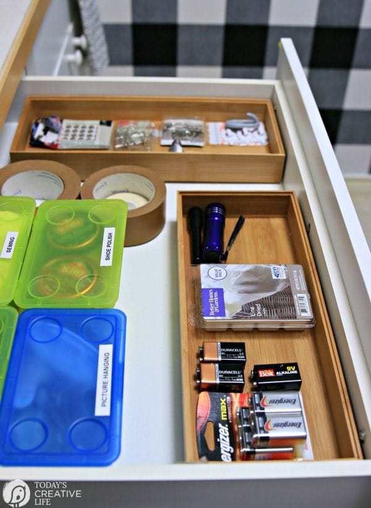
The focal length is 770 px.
Length of the straight line joining the beige tape roll located at (135, 196) and the 9v alkaline battery located at (276, 376) (m)?
Approximately 0.317 metres.

I'm trying to figure out if the beige tape roll located at (135, 196) or the 9v alkaline battery located at (276, 376) is closer to the camera. Which?
The closer one is the 9v alkaline battery.

Give me the difference in range between the spot at (272, 122) and the energizer battery package located at (251, 426), the first being farther. Give it in m.
That's about 0.307 metres.

Is it the spot at (171, 371) or the bamboo drawer organizer tray located at (161, 155) that's farther from the camera?
The more distant is the bamboo drawer organizer tray located at (161, 155).

Estimate how far from the lens the spot at (329, 272) is. Give it in m.
Somewhere near 0.830 metres.

distance camera the spot at (196, 159)
Give it in m.
The camera is 0.989 metres from the spot at (196, 159).

